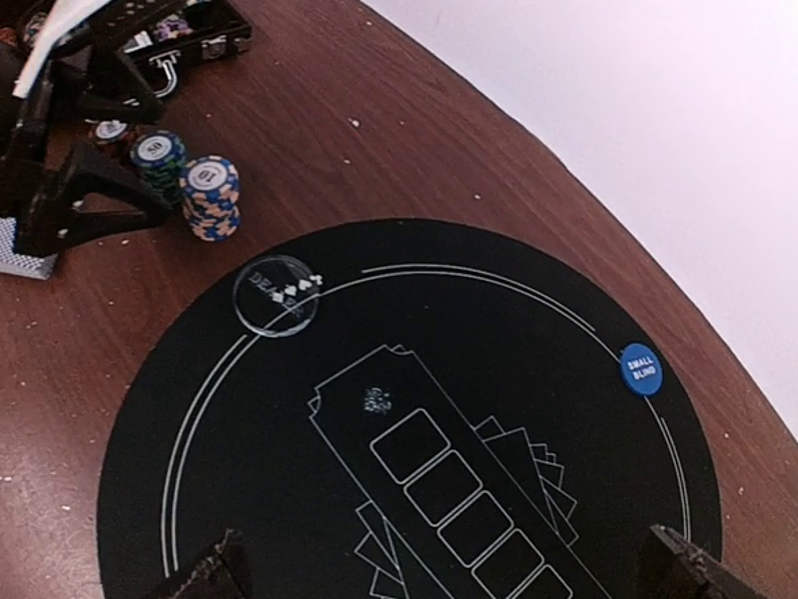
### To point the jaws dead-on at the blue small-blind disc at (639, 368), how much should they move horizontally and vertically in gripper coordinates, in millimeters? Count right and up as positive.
(172, -104)

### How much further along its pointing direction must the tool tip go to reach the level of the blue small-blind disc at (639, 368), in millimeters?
269

